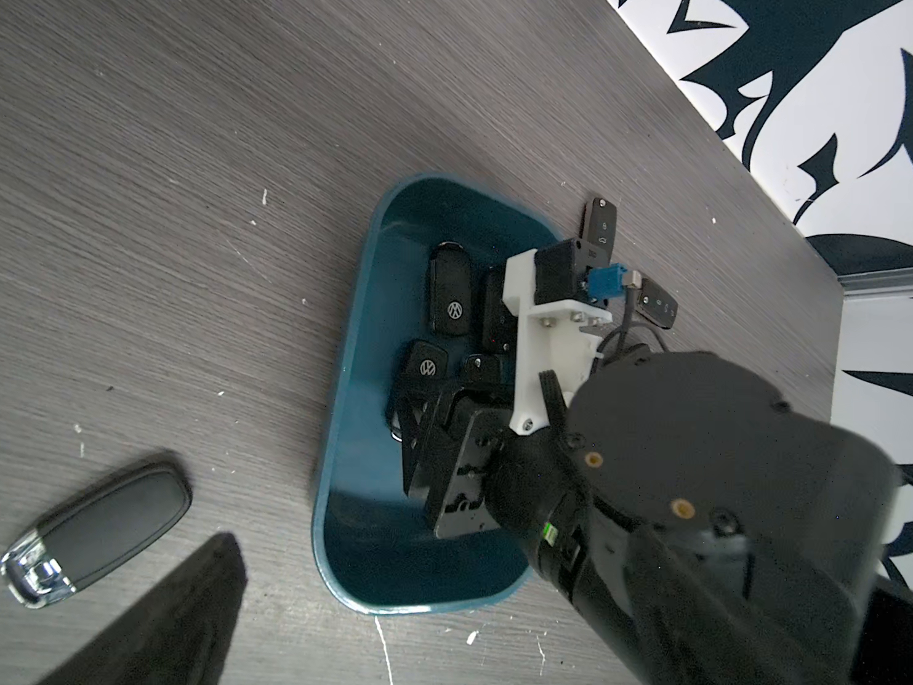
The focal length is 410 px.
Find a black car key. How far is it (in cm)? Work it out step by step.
Position in the image: (101, 528)
Edges: (78, 497), (118, 566)
Span in pixels = sqrt((118 - 78)^2 + (566 - 497)^2) = 80 px
Real span: about 3.9 cm
Distance from the camera = focal length * real span / span in pixels = 410 * 3.9 / 80 = 20.0 cm
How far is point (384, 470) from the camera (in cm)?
29.3
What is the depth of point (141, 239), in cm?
23.7
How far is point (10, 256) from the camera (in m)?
0.211
